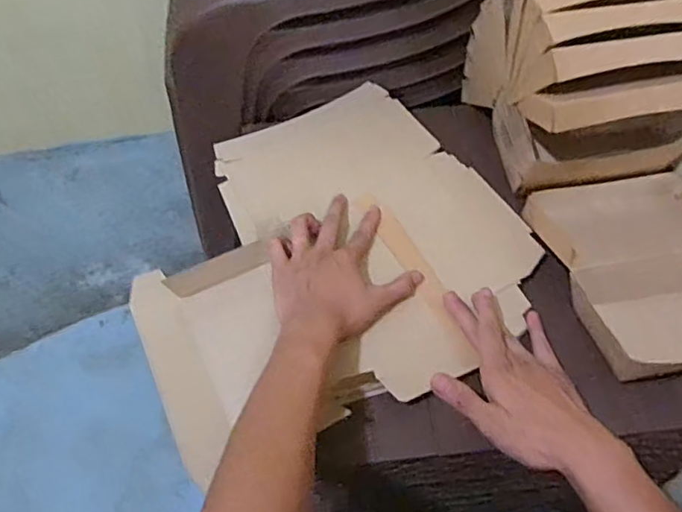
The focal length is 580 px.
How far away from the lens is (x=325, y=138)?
0.725 meters

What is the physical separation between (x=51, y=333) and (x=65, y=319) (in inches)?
1.72

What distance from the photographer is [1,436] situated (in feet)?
3.653

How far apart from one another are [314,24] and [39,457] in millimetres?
959

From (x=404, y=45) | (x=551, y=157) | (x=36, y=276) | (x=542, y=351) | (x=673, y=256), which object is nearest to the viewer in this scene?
(x=542, y=351)

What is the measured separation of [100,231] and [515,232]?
1.098 metres

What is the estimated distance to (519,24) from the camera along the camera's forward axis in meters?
0.606

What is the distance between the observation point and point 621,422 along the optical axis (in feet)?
1.760

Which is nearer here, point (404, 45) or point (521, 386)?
point (521, 386)

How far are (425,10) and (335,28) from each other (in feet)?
0.375

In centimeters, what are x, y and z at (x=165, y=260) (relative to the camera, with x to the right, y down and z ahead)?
(-42.3, 1.1, 137.2)

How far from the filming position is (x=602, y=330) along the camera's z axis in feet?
1.844

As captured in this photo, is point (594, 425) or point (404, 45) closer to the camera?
point (594, 425)

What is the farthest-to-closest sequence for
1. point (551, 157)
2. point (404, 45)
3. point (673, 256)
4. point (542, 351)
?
point (404, 45) → point (551, 157) → point (673, 256) → point (542, 351)

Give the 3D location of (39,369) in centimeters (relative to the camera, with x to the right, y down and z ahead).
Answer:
(-65.2, 24.5, 122.7)

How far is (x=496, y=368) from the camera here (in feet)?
1.676

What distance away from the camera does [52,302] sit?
52.29 inches

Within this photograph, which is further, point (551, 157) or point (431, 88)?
point (431, 88)

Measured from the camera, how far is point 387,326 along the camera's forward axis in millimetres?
573

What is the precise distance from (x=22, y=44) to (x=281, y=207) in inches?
50.30

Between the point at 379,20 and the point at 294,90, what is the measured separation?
0.138 meters

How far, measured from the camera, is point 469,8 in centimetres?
72.5

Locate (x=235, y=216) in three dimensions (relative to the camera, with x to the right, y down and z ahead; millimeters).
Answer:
(-119, -45, 650)
